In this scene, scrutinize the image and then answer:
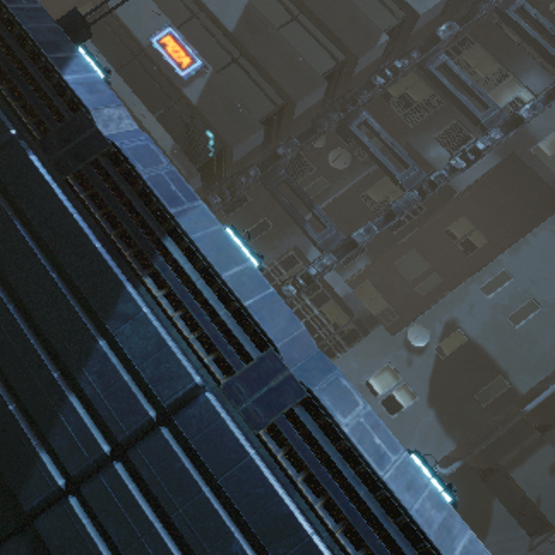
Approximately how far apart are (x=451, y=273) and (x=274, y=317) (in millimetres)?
19892

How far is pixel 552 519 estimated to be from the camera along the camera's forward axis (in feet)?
74.6

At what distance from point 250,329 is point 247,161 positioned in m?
14.2

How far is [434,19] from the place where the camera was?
24.5 meters

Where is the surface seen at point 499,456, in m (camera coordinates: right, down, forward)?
(8.49, 7.14, 23.19)

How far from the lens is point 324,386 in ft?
32.5

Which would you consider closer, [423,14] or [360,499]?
[360,499]

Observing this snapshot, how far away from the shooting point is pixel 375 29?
22696mm

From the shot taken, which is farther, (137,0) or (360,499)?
(137,0)

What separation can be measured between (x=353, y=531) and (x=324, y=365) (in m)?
2.85

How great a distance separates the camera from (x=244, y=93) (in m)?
21.9

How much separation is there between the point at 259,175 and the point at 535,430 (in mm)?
14867

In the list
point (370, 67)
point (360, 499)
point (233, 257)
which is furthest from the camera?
point (370, 67)

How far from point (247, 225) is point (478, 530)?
14950 mm

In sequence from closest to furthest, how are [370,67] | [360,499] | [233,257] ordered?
[360,499] → [233,257] → [370,67]

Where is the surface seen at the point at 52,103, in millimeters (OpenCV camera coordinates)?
(-4671, -3590, 10890)

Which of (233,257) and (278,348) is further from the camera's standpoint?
(233,257)

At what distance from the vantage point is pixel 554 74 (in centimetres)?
2754

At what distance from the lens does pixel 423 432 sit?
21.7m

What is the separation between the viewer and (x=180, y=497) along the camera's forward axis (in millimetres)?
8463

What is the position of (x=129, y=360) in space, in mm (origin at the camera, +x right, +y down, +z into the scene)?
(-2545, 1423, 8991)

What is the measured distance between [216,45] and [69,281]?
1609cm

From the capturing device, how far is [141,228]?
1032 cm
